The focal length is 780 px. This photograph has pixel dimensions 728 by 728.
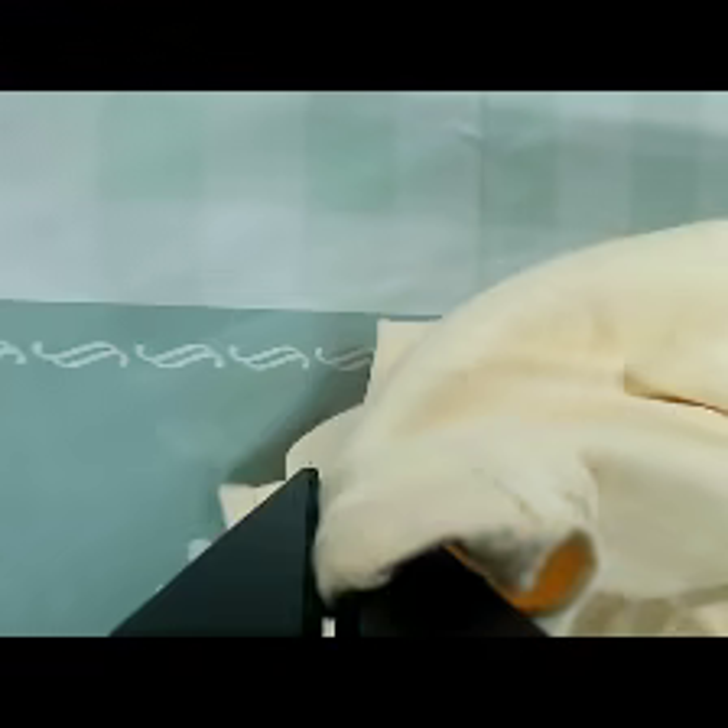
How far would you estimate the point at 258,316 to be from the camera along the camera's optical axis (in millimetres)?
305

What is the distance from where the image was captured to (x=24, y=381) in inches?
10.87

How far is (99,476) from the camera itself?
282 mm

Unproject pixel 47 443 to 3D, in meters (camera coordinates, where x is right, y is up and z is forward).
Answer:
(-0.104, -0.024, 0.278)

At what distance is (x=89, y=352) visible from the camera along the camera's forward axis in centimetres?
28.3

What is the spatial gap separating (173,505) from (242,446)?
0.033m

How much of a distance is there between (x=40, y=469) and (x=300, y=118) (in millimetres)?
168

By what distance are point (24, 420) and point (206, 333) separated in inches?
2.84

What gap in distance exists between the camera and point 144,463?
288 millimetres

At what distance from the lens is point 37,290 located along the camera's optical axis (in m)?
0.279

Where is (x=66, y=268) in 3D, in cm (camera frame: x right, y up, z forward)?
(-9.9, 3.9, 28.2)

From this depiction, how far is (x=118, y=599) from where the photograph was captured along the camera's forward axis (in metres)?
0.285

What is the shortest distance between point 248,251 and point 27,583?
14.6cm

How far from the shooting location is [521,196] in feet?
1.133

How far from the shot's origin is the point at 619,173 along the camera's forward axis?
0.363 m

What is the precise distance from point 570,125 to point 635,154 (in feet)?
0.120

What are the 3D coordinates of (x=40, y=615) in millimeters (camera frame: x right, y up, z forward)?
(-106, -85, 278)

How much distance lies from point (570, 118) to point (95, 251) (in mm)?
219
